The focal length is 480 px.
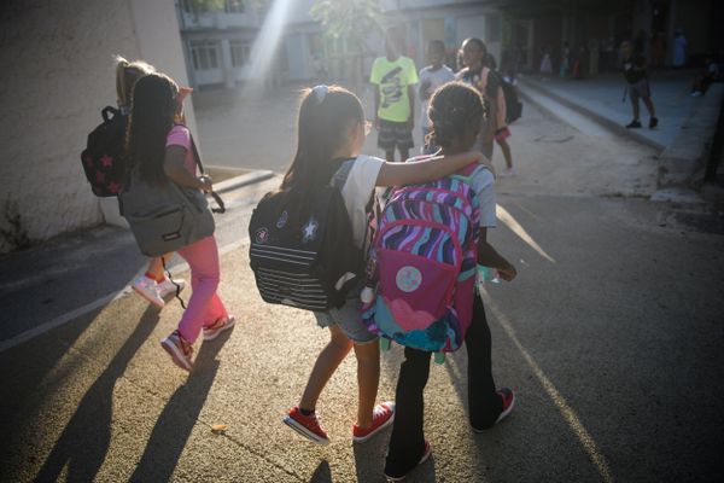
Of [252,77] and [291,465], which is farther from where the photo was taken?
[252,77]

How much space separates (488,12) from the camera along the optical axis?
28.1 metres

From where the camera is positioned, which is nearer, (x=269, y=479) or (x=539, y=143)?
(x=269, y=479)

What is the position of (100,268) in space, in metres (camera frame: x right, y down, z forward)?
(-2.60, 0.27, 4.82)

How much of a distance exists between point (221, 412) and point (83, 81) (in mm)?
4674

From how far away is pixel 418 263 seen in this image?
181 cm

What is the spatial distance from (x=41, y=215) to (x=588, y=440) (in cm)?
586

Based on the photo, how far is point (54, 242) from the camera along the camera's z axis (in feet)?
18.3

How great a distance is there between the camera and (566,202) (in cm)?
577

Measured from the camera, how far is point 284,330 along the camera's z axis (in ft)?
11.6

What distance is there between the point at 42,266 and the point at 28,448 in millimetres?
2926

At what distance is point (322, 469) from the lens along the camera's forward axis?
7.66 ft

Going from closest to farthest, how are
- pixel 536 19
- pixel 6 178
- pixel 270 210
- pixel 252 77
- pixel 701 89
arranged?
1. pixel 270 210
2. pixel 6 178
3. pixel 701 89
4. pixel 536 19
5. pixel 252 77

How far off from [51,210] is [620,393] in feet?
19.5

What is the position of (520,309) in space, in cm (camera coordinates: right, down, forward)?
(118, 51, 359)

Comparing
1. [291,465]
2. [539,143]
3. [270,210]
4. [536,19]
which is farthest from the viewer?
[536,19]

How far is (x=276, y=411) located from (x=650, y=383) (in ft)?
6.95

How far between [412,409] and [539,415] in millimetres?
862

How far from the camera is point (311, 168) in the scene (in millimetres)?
1958

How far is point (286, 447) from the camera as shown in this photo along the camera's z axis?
2.49 m

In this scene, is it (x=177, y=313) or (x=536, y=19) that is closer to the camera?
(x=177, y=313)

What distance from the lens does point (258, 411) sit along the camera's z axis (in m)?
2.75

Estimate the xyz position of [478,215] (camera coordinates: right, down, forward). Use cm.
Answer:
(46, -10, 190)
